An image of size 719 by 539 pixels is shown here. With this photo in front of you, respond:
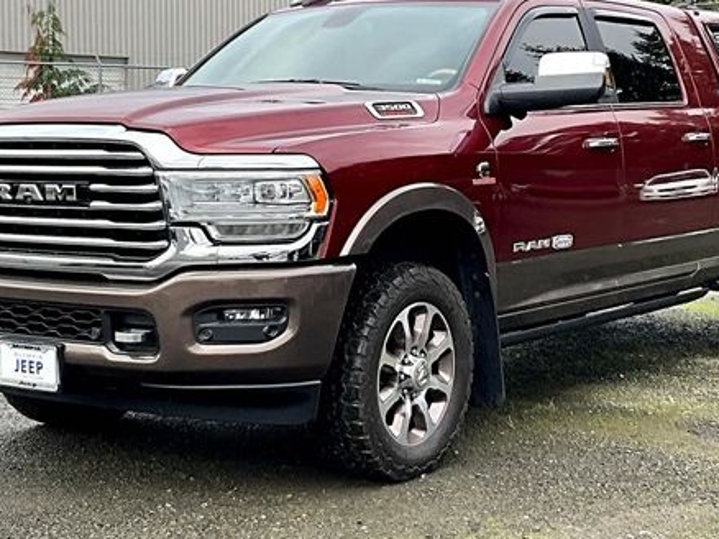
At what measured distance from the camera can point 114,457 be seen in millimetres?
5104

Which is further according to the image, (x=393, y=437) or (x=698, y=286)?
(x=698, y=286)

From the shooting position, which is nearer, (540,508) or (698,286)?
(540,508)

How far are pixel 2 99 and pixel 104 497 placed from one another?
18788 millimetres

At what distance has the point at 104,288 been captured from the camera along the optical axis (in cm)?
426

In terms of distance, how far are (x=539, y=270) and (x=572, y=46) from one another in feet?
3.92

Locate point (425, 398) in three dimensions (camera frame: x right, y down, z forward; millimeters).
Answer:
(261, 506, 4816)

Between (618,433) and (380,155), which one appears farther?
(618,433)

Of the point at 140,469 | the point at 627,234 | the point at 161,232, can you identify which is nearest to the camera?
the point at 161,232

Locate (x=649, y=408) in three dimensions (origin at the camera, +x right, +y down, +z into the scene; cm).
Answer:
(142, 68, 598)

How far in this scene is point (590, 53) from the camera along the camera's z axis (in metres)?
5.13

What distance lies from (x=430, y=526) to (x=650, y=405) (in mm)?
2202

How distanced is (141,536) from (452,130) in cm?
197

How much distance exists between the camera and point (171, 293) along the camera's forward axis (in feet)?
13.6

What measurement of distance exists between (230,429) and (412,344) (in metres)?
1.26

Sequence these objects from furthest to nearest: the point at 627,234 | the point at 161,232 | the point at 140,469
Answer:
the point at 627,234 → the point at 140,469 → the point at 161,232

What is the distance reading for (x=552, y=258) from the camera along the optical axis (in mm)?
5468

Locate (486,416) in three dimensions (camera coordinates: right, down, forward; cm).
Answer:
(60, 70, 580)

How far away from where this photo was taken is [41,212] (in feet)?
14.5

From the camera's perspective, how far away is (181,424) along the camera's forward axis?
568 centimetres

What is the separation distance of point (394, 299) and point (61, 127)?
4.44 feet

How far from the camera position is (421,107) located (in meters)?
4.87

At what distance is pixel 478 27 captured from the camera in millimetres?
5440
